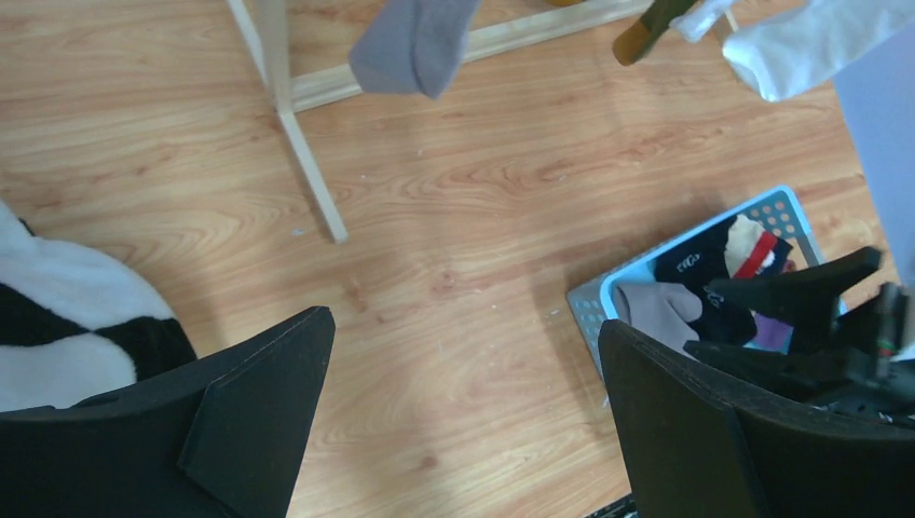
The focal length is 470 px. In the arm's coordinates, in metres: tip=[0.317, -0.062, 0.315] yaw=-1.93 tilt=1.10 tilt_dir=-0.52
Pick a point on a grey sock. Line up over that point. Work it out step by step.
Grey sock: at (433, 37)
Spot straight below the gripper: (366, 345)
Offset right in the picture ~ 0.006 m
Offset up in the picture ~ 0.173 m
Picture right, in the arm's axes = (cos(yaw), sin(yaw)) = (cos(-1.93), sin(-1.93)) = (-0.352, -0.936)
Picture up, in the arm's axes = (-sin(yaw), cos(yaw)) = (0.936, -0.352)
Move = offset right * picture right + offset up * picture up = 0.006 * (-0.352, -0.936) + 0.173 * (0.936, -0.352) = (0.160, -0.067) m
Target = tip + move = (0.317, -0.062) + (0.160, -0.067) = (0.477, -0.129) m
Length of the move = sqrt(0.160**2 + (-0.067)**2) = 0.173 m
Already lined up (within 0.02 m)? 0.173 >= 0.02, so no
